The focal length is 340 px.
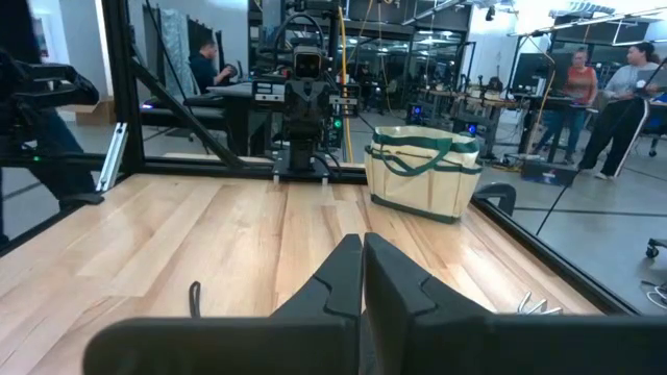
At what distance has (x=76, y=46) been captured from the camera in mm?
4747

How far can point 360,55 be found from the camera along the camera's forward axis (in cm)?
542.5

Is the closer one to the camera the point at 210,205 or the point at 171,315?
the point at 171,315

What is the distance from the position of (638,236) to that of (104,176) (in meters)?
3.64

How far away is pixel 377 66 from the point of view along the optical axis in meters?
5.38

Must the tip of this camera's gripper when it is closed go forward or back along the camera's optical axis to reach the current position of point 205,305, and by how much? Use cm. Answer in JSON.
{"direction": "forward", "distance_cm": 24.4}

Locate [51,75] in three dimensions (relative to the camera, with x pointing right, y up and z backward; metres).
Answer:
(-0.647, 0.265, -0.776)

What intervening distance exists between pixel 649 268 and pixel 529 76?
306.7cm

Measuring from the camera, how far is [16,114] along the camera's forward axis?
26.91 inches

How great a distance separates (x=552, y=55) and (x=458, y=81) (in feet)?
4.01

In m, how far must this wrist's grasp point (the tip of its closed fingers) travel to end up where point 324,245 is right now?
0.39

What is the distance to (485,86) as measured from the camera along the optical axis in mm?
4888

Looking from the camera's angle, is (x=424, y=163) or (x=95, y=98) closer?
(x=424, y=163)

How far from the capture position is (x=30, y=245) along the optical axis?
0.43 metres

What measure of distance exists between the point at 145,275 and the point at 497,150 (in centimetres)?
544.4

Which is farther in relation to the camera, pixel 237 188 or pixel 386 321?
pixel 237 188

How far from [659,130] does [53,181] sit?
7985mm

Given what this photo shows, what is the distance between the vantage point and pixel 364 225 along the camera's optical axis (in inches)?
22.57

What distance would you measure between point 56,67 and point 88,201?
45.5 centimetres

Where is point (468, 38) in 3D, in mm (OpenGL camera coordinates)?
(2080, 2279, -5035)

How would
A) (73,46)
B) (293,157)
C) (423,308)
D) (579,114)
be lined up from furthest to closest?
(73,46), (579,114), (293,157), (423,308)

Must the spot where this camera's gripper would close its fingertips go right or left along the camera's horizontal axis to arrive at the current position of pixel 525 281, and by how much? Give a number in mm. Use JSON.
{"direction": "right", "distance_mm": 251}

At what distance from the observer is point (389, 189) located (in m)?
0.63

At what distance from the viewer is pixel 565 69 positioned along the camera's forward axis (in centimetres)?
431.4

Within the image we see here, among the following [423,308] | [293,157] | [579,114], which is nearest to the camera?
[423,308]

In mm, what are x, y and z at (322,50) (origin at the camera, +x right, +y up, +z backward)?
(-13, 236, -571)

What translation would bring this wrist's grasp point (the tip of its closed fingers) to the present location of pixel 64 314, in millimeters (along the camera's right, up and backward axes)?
(-270, -103, -216)
